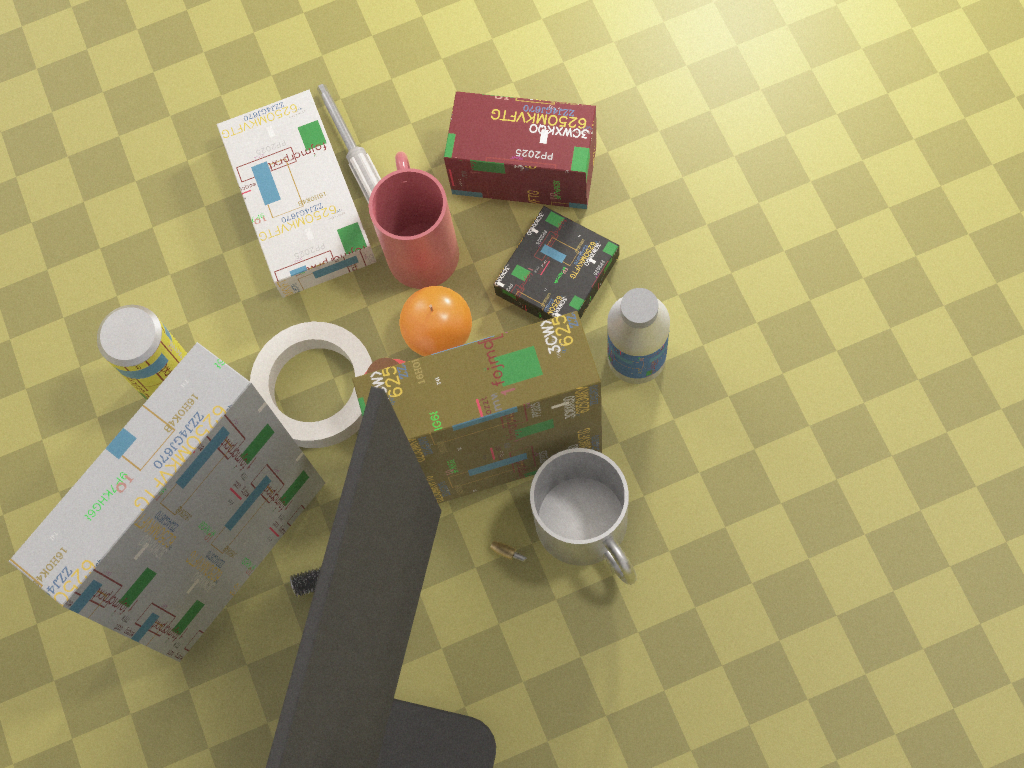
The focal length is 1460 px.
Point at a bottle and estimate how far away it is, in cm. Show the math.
Location: (637, 336)
Endpoints: (607, 336), (668, 336)
Size in the image = 668 - 607 = 61 px
Real size: about 5.0 cm
Distance from the camera = focal length * real size / size in the image = 1460 * 5.0 / 61 = 119.7 cm
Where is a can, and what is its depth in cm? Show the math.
Location: (139, 347)
Endpoints: (116, 368), (161, 323)
Size in the image = sqrt((161 - 116)^2 + (368 - 323)^2) = 64 px
Real size: about 5.1 cm
Distance from the camera = focal length * real size / size in the image = 1460 * 5.1 / 64 = 116.3 cm
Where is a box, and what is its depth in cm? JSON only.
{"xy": [495, 405], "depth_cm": 106.8}
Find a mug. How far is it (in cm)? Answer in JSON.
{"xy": [412, 214], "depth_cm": 131.0}
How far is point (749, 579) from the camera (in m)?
1.214
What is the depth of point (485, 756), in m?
1.173
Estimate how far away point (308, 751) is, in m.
0.872
